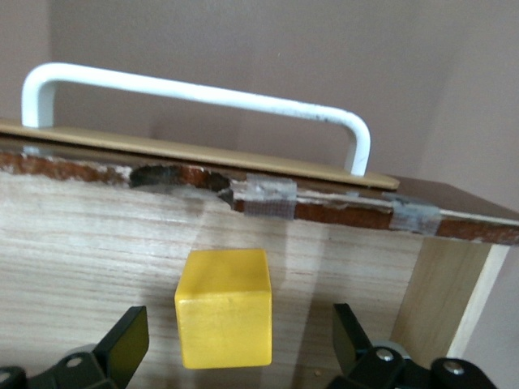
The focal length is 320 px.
If the white handle at (40, 84) were slid sideways to the nearer side edge of the photo, which edge would it reach, left or right? -> left
If the white handle at (40, 84) were slid straight toward the yellow block at (224, 292), would it move right or left across the image? -> right
If you rotated this photo by 180 degrees, would the white handle at (40, 84) be the lower of the two, compared with the yellow block at (224, 292)? -> yes
If this photo were turned upside down, which would then appear higher in it: the white handle at (40, 84) or the yellow block at (224, 292)? -> the yellow block
